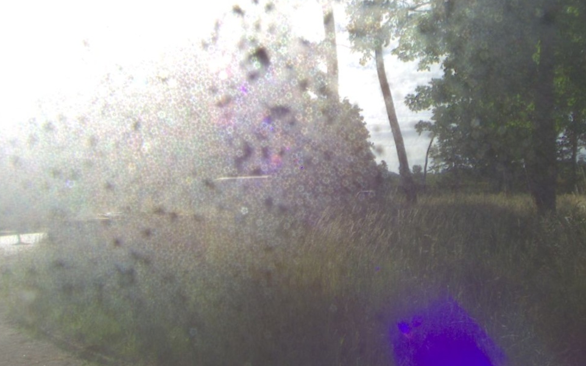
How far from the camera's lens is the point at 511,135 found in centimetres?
1879

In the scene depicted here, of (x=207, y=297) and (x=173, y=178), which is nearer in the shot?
(x=207, y=297)

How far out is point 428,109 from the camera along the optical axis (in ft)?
62.1

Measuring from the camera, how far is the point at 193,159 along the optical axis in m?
58.2

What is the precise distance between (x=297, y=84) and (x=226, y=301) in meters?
19.5

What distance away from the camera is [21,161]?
46.3 m

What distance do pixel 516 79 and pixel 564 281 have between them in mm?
14156

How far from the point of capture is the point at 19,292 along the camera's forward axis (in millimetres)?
7858

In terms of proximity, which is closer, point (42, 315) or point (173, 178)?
point (42, 315)

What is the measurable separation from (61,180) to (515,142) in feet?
121

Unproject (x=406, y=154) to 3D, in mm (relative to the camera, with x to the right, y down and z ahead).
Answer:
(6207, -1487, 32199)

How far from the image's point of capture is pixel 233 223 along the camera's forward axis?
9623 mm

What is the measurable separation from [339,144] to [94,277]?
490 inches

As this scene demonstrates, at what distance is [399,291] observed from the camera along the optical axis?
4.33 metres

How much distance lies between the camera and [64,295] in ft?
22.8

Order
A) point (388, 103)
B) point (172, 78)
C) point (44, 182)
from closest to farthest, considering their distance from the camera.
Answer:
point (172, 78) → point (388, 103) → point (44, 182)

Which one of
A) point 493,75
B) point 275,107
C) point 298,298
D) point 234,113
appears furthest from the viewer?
point 275,107

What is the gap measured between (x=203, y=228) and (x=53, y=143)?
4089 centimetres

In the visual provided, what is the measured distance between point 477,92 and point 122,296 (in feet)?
43.9

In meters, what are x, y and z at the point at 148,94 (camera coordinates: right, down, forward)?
(-1.87, -1.10, 7.97)

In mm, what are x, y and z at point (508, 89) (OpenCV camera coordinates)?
(5856, -2416, 15938)

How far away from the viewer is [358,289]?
4.72 meters

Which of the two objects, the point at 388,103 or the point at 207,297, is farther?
the point at 388,103
